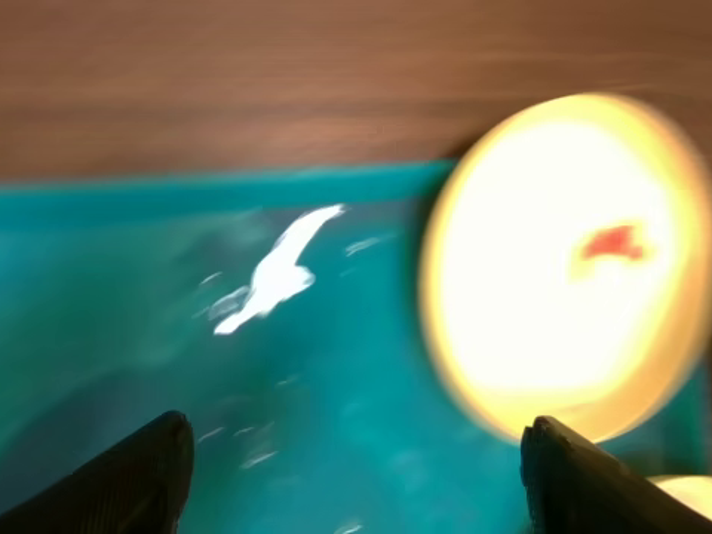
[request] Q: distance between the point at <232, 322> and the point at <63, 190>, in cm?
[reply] 9.4 cm
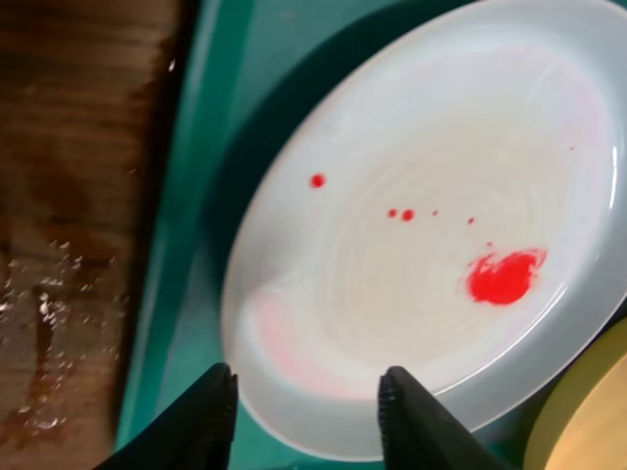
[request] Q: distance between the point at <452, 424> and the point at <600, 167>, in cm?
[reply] 15.3 cm
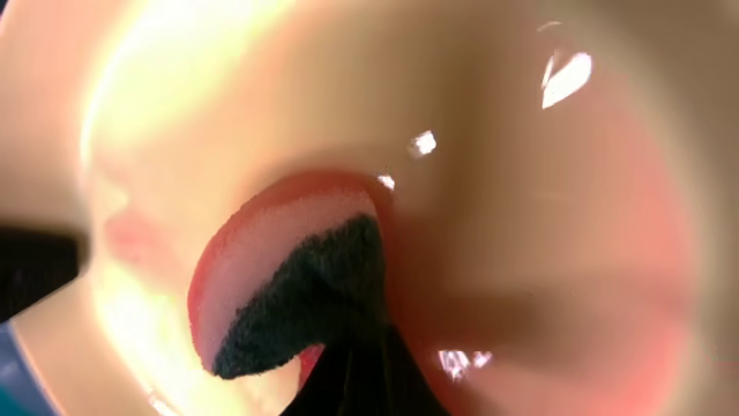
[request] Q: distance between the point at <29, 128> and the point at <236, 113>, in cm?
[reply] 7.1 cm
